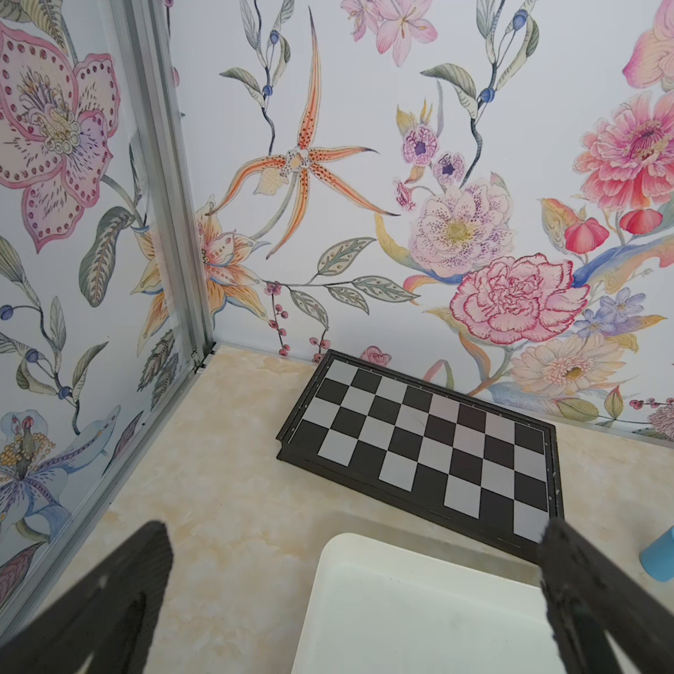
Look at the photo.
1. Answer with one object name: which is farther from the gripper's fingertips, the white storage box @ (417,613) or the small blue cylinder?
the small blue cylinder
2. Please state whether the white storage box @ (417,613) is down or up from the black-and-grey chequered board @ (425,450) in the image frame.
down
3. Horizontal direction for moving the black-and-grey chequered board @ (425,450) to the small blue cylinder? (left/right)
right
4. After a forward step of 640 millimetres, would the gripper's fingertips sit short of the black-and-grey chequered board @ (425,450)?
no
